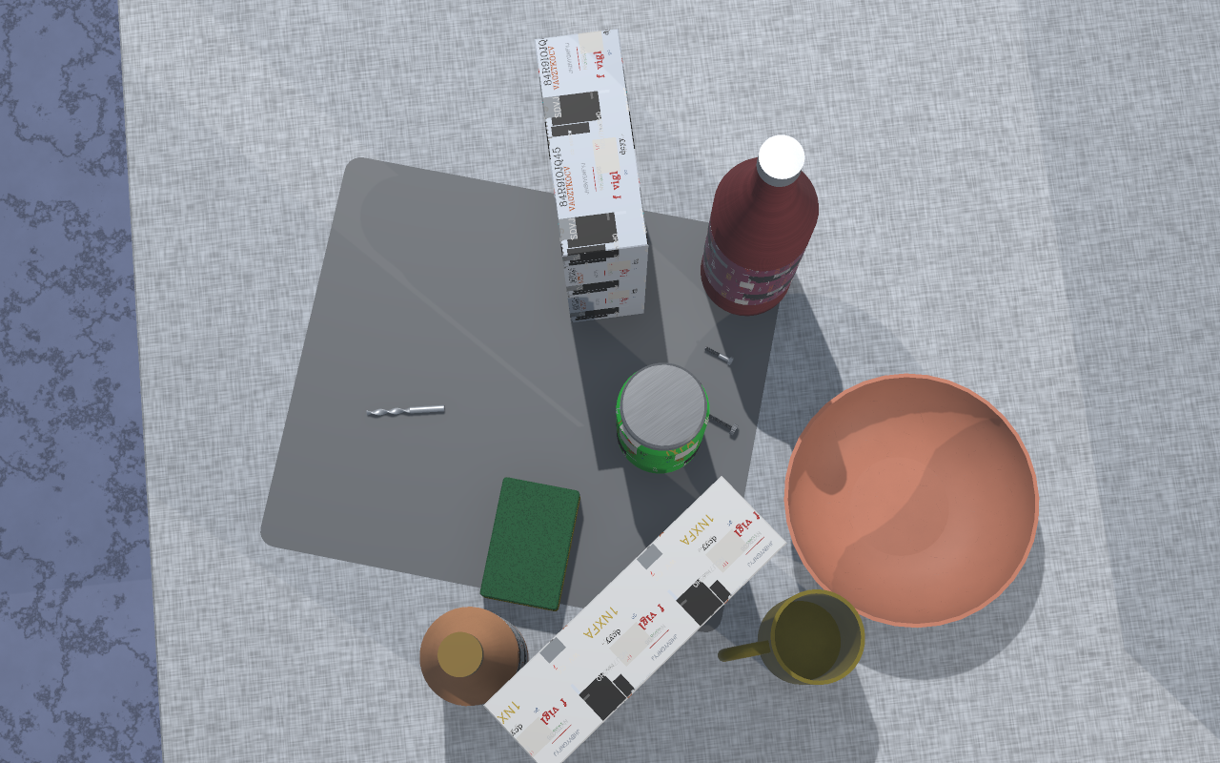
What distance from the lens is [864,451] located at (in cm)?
132.8

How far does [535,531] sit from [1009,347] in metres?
0.418

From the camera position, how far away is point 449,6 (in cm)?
140.5

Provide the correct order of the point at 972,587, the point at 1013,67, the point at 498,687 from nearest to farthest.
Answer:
the point at 498,687 < the point at 972,587 < the point at 1013,67

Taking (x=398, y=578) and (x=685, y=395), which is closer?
(x=685, y=395)

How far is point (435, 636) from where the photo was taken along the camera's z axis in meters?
1.147

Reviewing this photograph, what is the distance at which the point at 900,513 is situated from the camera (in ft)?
4.332

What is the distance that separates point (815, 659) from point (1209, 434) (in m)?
0.372

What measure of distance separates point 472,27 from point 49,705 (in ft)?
3.452

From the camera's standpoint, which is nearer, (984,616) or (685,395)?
(685,395)

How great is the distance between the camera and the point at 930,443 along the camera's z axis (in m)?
1.327

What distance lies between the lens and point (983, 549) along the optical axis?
4.269 ft

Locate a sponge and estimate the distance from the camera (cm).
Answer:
(530,544), 129.2 cm

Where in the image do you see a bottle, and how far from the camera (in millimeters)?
[759, 229], 1145 millimeters

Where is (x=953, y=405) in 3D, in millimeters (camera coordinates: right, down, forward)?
(274, 19, 1306)

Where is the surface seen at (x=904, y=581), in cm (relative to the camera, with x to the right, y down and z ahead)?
(23.5, 15.9, 130.5)

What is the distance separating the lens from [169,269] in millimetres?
1364

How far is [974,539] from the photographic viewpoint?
4.294ft

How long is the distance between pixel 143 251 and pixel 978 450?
2.313ft
